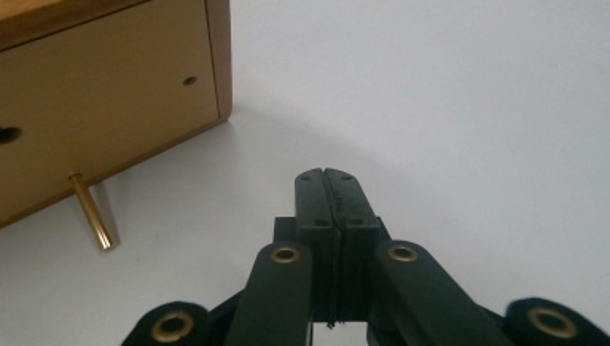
- real distance the point at (481, 29) to the small brass peg at (91, 212): 11.0 in
- foreground pick, the point at (247, 102) vs the small brass peg at (91, 212): The small brass peg at (91, 212)
- measured depth of the point at (481, 29): 10.1 in
- the point at (320, 302) distance from lens: 3.2 in
- Euclidean the point at (247, 102)–the point at (607, 107): 8.5 in
- the point at (481, 19) depth from viewpoint: 10.3 in
